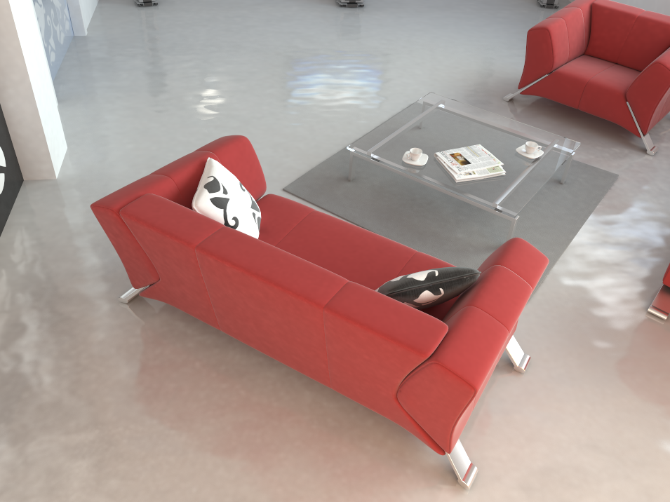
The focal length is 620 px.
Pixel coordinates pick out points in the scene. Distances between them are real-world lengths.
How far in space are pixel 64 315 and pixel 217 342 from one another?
0.80 metres

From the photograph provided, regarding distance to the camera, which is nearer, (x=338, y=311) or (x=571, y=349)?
(x=338, y=311)

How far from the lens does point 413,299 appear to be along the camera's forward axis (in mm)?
2374

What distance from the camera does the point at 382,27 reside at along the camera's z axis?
6522mm

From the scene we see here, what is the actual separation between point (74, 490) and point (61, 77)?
12.7 feet

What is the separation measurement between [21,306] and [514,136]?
10.4 ft

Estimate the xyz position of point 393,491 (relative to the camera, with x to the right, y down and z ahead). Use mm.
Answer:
(231, 955, 2470)

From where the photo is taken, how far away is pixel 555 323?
128 inches

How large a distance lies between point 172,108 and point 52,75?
43.8 inches

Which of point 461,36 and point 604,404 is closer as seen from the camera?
point 604,404

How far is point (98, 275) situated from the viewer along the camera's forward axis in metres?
3.34

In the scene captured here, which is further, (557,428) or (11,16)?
(11,16)

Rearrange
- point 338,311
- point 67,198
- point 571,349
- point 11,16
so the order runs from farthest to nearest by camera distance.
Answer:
point 67,198, point 11,16, point 571,349, point 338,311

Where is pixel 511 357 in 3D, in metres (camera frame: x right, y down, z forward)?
(0.84, 0.50, 2.96)

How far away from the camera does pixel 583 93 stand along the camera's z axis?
4.80 m

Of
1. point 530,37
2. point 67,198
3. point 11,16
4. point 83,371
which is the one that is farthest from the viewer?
point 530,37

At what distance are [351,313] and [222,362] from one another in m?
0.99

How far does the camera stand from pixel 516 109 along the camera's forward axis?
5198mm

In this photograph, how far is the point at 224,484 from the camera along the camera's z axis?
8.05 ft

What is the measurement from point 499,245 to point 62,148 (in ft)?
9.66

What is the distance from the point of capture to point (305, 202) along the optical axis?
13.1ft

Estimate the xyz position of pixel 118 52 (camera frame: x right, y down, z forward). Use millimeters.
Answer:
(-1973, -1811, 5656)

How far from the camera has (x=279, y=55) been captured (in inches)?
229
